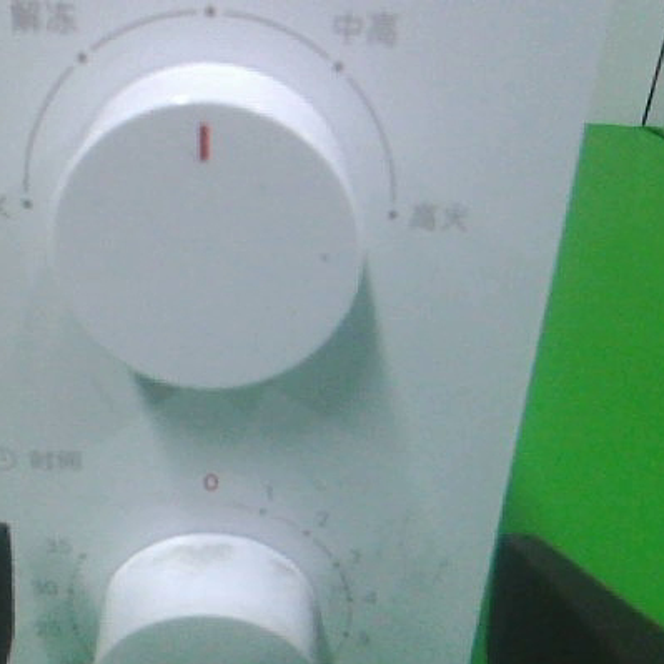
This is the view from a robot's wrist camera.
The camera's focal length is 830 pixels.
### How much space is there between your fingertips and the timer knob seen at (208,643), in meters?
About 0.013 m from the timer knob seen at (208,643).

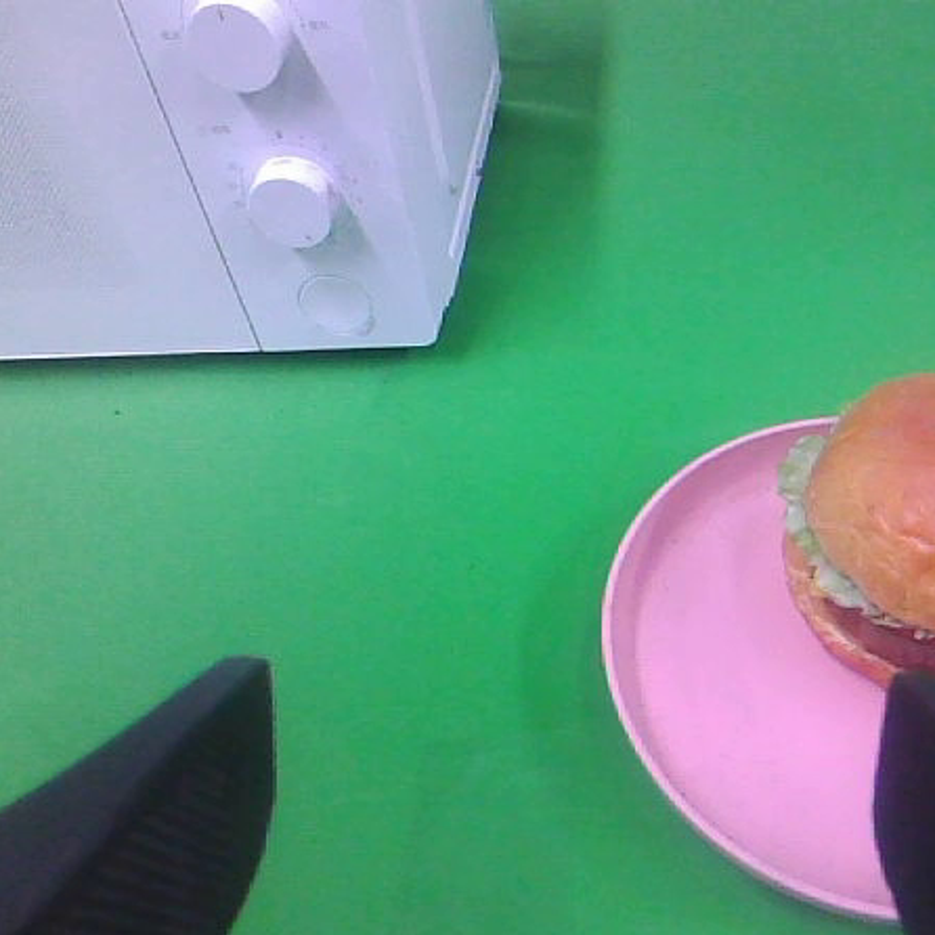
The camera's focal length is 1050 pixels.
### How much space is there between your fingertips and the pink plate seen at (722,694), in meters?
About 0.277 m from the pink plate seen at (722,694).

